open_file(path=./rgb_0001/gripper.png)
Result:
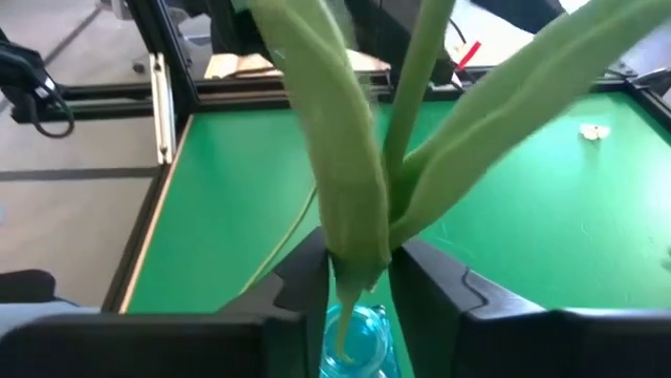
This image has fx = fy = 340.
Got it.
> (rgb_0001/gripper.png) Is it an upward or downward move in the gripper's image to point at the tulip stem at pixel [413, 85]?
up
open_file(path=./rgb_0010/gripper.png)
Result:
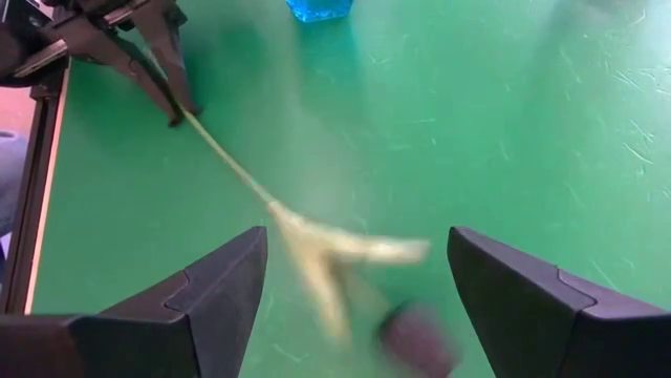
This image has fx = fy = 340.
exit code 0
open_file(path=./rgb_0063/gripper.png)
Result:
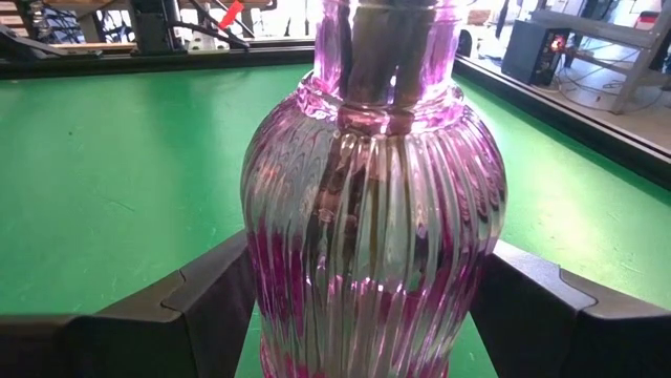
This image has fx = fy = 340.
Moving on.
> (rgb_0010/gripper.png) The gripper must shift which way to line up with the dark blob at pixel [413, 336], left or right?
right
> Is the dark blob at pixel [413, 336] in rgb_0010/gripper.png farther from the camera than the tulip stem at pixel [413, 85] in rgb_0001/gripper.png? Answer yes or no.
yes
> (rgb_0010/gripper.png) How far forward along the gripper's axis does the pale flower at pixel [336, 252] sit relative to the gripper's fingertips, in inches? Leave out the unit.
4
